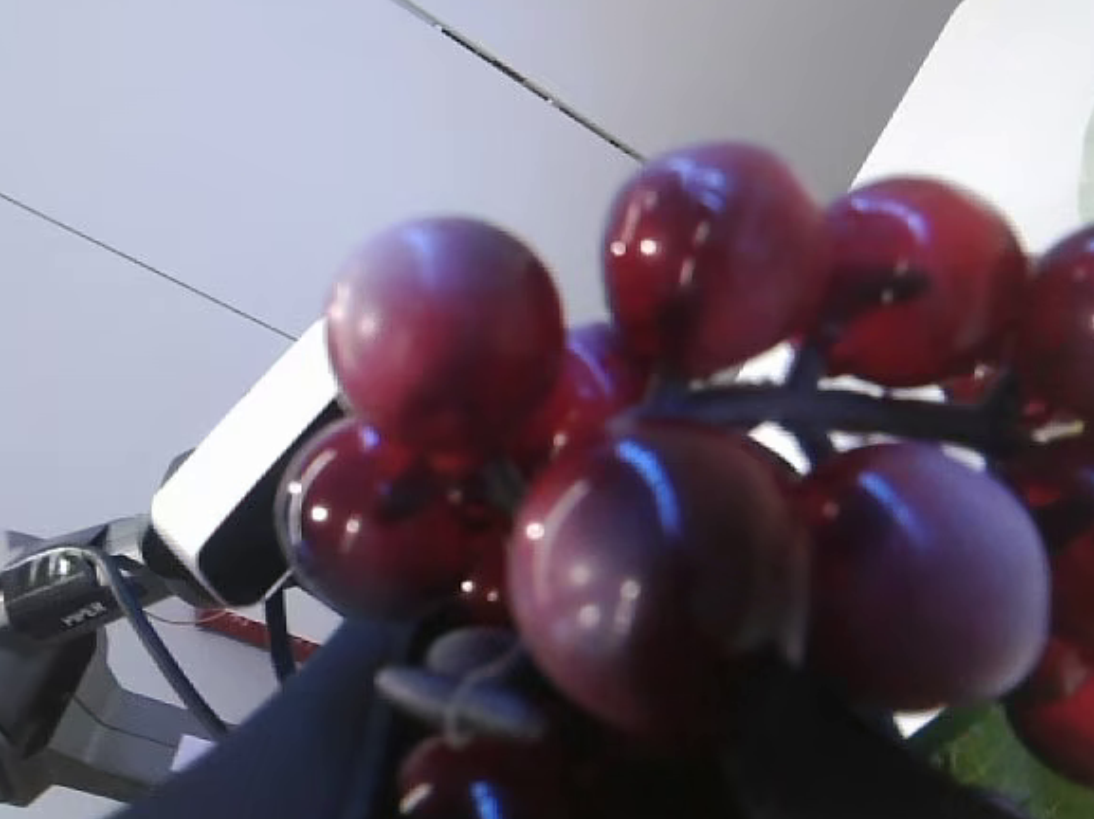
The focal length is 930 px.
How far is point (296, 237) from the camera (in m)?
1.24
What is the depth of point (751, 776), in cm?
6.9
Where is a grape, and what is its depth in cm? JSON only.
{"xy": [929, 556], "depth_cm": 7.7}
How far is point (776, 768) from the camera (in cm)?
7.0
